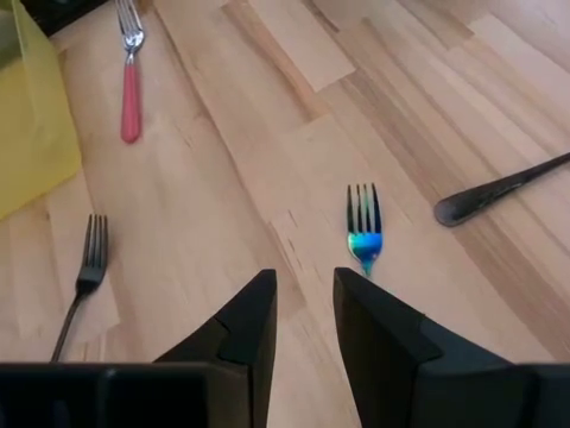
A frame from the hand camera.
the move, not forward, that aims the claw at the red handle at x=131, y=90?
left 16.0 cm, then up 3.7 cm

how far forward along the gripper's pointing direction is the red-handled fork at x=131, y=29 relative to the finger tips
about 40.0 cm

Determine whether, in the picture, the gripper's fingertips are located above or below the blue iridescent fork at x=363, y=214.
below

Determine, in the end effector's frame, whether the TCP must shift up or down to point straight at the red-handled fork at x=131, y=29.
up

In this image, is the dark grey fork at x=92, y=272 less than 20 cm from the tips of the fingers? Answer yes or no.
no

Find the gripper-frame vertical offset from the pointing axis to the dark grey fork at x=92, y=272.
down 10.3 cm

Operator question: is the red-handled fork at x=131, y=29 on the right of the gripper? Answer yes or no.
no

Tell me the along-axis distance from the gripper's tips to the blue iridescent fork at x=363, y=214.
about 16.9 cm

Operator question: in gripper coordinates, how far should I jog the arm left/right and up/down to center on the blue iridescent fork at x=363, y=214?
right 5.6 cm, then down 4.2 cm

